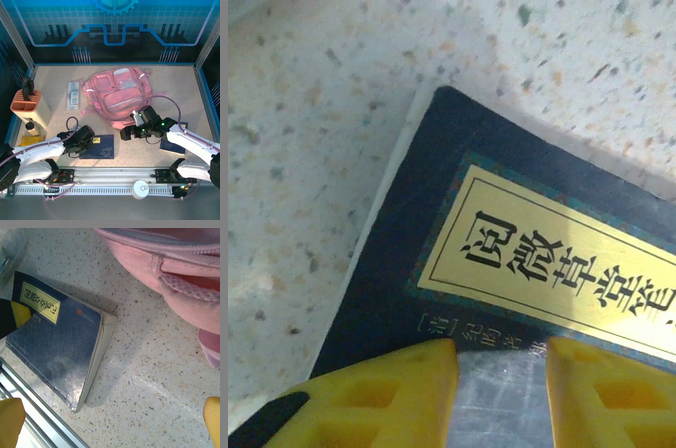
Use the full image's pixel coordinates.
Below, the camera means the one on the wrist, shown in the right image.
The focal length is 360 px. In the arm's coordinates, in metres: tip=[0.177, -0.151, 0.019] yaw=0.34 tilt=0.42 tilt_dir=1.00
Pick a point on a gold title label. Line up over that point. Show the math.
Gold title label: at (577, 271)
Spot straight below the gripper: (493, 349)
Gap right in the image ≈ 0.022 m
Gap up in the image ≈ 0.021 m
Image right, in the arm's axes = (cos(yaw), sin(yaw)) = (cos(0.34), sin(0.34)) = (0.943, 0.333)
Image up, in the arm's axes = (-sin(yaw), cos(yaw)) = (-0.333, 0.943)
Move = gap right × image right + gap up × image up = 0.022 × (0.943, 0.333) + 0.021 × (-0.333, 0.943) = (0.014, 0.027) m
Target = tip + move = (0.177, -0.151) + (0.014, 0.027) = (0.191, -0.124) m
Distance to move = √(0.014² + 0.027²) = 0.030 m
Lined up before moving (within 0.02 m)? 0.030 ≥ 0.02, so no
